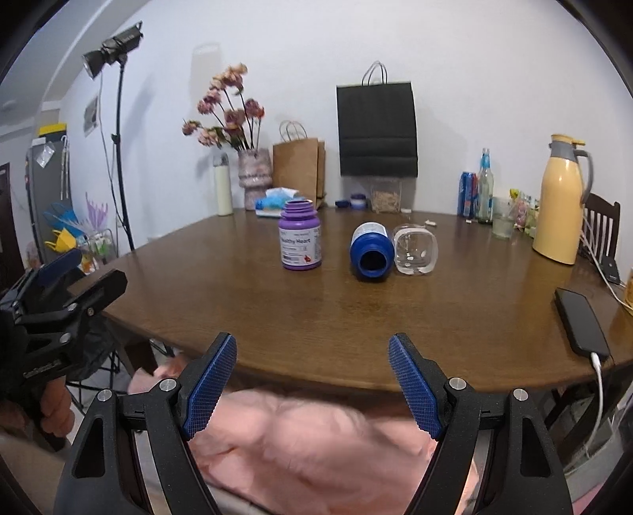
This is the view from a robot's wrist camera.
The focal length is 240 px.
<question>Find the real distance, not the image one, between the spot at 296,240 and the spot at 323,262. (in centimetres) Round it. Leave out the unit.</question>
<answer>7</answer>
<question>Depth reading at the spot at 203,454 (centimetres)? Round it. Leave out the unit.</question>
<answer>20</answer>
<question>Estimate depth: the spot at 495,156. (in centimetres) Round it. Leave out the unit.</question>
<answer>64</answer>
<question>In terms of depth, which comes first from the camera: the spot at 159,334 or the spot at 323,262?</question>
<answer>spot at 159,334</answer>
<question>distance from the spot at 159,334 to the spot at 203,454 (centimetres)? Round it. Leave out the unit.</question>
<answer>15</answer>
